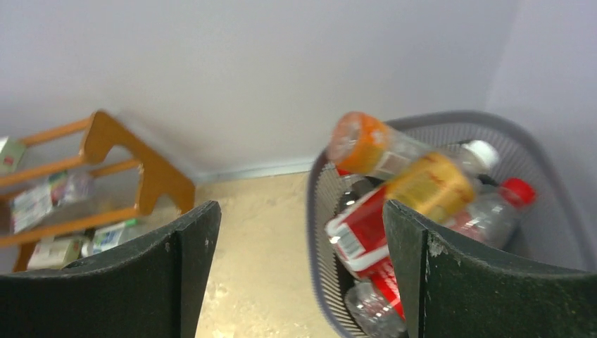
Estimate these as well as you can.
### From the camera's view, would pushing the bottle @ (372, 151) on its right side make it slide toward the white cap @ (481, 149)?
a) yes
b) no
b

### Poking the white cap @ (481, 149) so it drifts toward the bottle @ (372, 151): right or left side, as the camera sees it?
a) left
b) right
b

